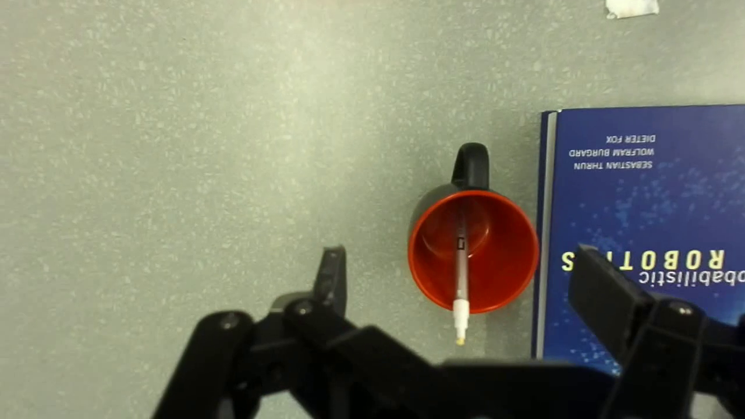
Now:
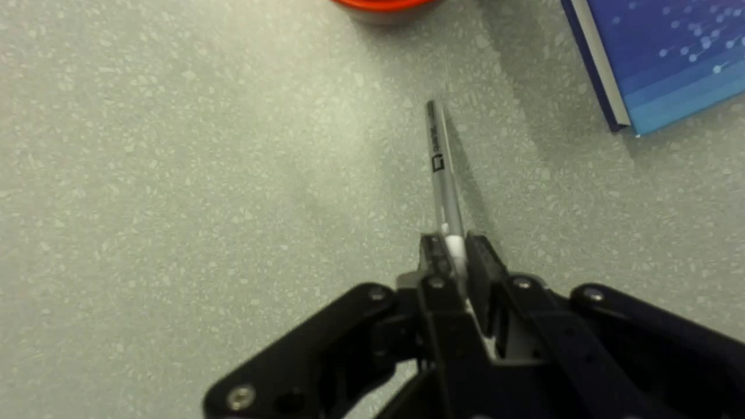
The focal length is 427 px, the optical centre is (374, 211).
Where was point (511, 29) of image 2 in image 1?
hidden
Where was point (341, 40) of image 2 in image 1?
[398, 246]
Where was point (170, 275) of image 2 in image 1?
hidden
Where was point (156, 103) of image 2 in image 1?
[259, 228]
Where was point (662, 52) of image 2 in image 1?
[572, 350]
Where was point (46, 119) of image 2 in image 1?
[176, 203]
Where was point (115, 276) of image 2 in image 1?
[169, 319]
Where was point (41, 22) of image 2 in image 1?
[207, 146]
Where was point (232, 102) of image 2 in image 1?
[310, 249]
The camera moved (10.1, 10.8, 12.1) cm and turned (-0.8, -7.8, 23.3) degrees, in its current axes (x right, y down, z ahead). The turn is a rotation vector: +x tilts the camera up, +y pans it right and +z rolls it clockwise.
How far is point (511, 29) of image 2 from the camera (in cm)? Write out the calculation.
Match in image 1: hidden, so can't triangulate
Depth: about 24.8 cm
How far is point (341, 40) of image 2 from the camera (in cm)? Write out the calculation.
Match in image 1: (398, 246)
Lens distortion: small
With the camera's turn undone = (398, 246) rotated by (0.8, 7.8, -23.3) degrees = (466, 216)
Disparity in y = 216 - 40 = 176 px
Pixels from centre = 216 - 211 = 5 px
Depth = (focal length * move down - pixels from centre * move ahead) / disparity = (427 * 10.8 - 5 * 12.1) / 176 = (4611.6 - 60.5) / 176 = 4551.1 / 176 = 25.9 cm
